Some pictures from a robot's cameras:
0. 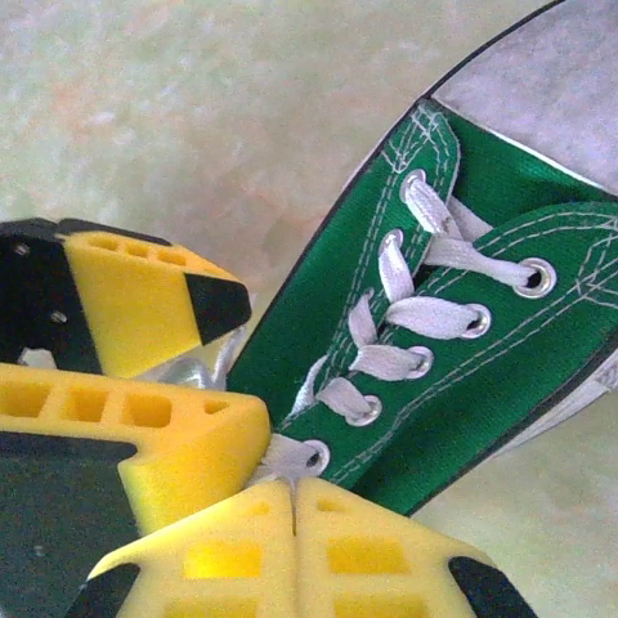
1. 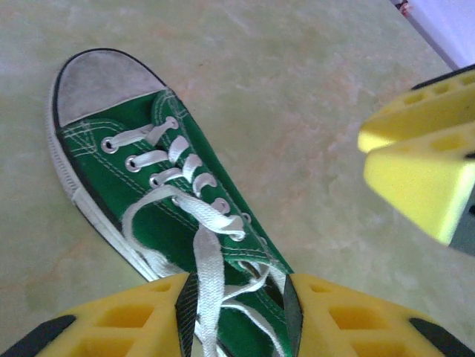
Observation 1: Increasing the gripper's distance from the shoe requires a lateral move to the right.
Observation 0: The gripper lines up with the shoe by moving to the right.
